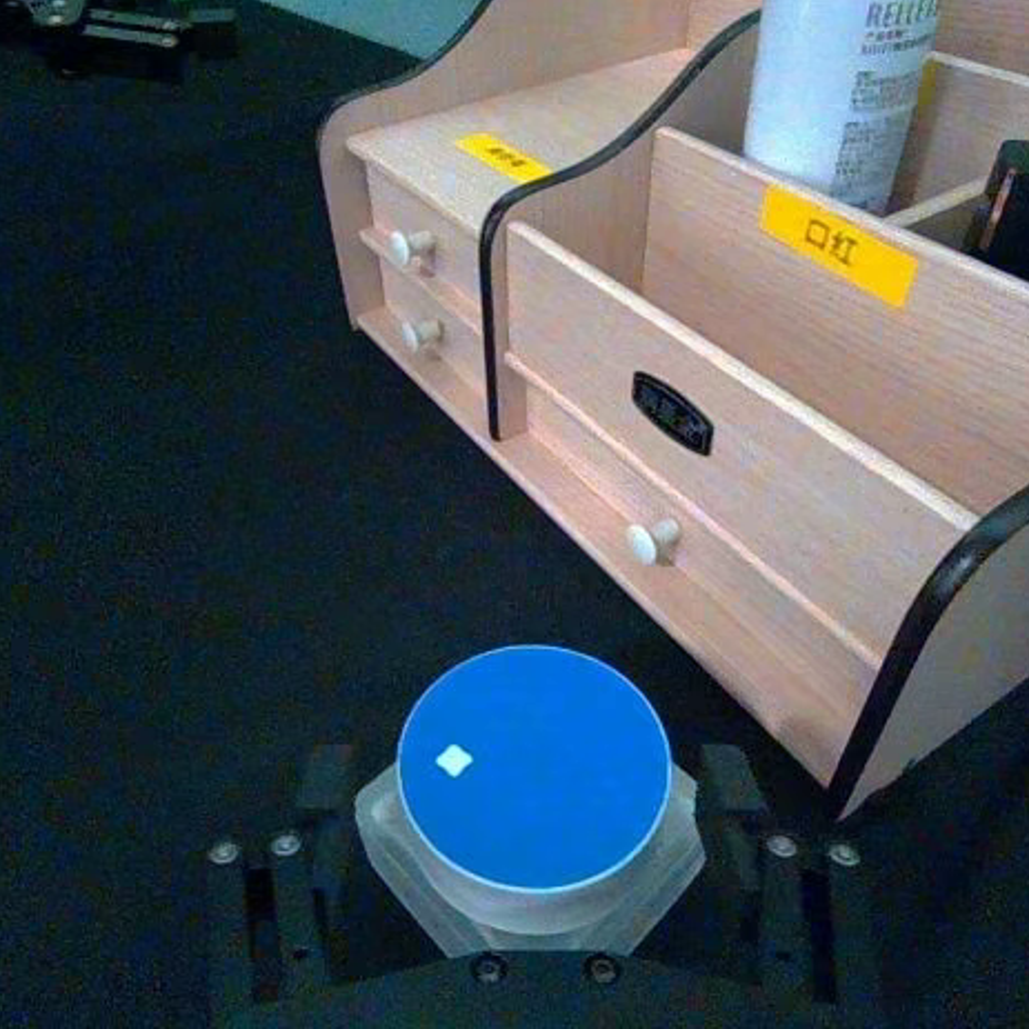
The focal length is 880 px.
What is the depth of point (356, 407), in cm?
35.0
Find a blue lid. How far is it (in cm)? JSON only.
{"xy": [532, 752], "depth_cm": 16.8}
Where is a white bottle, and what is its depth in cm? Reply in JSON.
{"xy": [850, 27], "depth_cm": 21.7}
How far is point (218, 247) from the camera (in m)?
0.45
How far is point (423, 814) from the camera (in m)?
0.16
